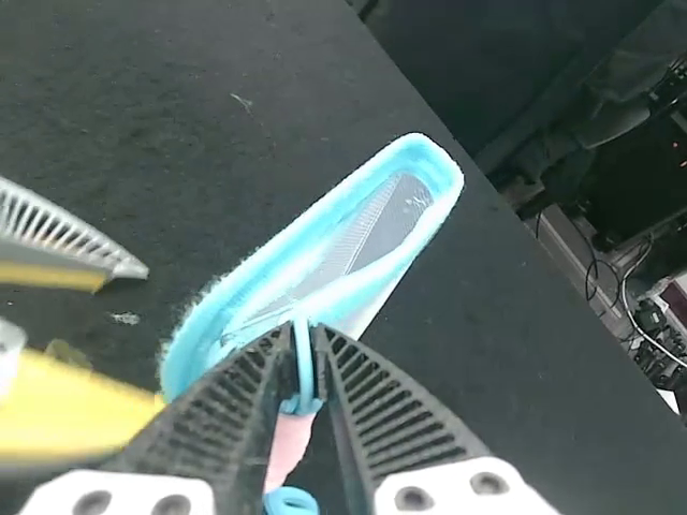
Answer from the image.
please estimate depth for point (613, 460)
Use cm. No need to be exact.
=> 39
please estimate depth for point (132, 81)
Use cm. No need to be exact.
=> 39
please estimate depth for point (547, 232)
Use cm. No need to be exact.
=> 148
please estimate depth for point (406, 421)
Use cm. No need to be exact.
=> 9
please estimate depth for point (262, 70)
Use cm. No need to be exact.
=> 44
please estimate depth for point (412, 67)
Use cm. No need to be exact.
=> 78
